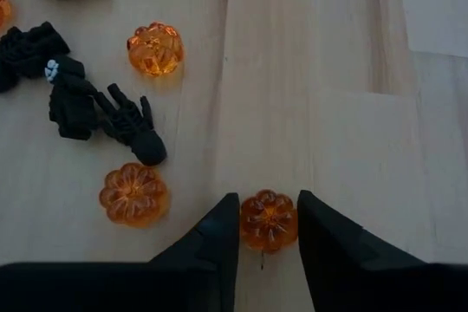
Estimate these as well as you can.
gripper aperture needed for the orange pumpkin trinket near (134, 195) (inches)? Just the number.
0.9
